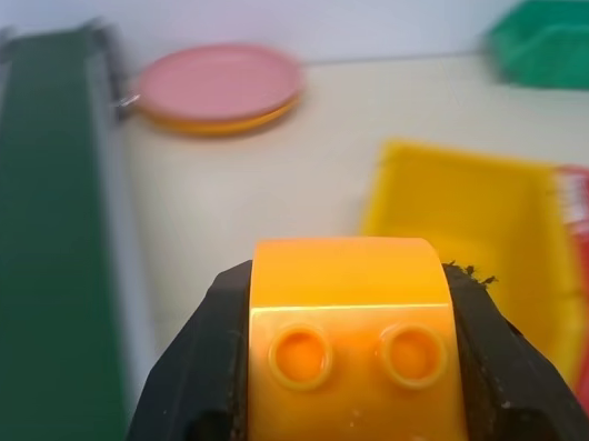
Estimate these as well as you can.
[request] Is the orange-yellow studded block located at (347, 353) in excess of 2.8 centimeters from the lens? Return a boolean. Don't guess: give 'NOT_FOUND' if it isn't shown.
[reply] True
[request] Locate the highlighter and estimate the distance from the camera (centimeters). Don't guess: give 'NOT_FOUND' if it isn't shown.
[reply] NOT_FOUND
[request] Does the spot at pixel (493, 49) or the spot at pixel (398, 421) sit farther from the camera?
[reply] The spot at pixel (493, 49)
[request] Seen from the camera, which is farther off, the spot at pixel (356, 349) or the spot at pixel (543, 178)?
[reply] The spot at pixel (543, 178)
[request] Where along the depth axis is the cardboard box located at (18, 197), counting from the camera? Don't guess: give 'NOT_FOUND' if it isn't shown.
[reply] NOT_FOUND
